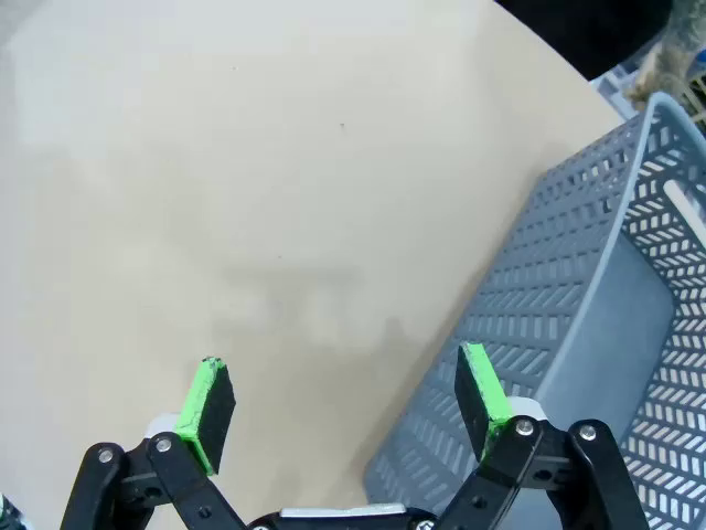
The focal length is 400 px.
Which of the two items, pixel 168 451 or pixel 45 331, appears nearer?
pixel 168 451

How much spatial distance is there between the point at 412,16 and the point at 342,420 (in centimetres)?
30.8

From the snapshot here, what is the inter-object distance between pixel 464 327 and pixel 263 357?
0.418 feet

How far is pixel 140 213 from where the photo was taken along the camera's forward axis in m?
0.232

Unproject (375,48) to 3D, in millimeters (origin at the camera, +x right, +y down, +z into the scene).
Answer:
(17, -169, 269)

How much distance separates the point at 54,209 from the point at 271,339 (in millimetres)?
178

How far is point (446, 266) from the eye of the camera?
0.265 m

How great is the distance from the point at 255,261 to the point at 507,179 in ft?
0.622

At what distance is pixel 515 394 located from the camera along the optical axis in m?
0.157

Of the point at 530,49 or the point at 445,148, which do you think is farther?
the point at 530,49

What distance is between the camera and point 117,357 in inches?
8.78

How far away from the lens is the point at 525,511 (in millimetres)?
257

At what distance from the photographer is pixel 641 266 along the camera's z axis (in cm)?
29.5

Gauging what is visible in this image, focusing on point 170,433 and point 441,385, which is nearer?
point 170,433

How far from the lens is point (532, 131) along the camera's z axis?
28.7 centimetres

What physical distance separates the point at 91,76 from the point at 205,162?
127 mm

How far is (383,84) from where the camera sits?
0.879ft

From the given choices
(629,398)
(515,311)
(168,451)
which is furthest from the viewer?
(629,398)

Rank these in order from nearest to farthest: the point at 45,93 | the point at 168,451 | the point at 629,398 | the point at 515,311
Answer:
the point at 168,451
the point at 515,311
the point at 45,93
the point at 629,398

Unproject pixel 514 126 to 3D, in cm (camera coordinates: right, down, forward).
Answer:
(12.7, -11.6, 28.4)

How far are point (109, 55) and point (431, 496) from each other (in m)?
0.350

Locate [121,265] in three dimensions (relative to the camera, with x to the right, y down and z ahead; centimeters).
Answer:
(-14.7, -0.5, 22.8)

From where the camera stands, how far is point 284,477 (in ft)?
0.774
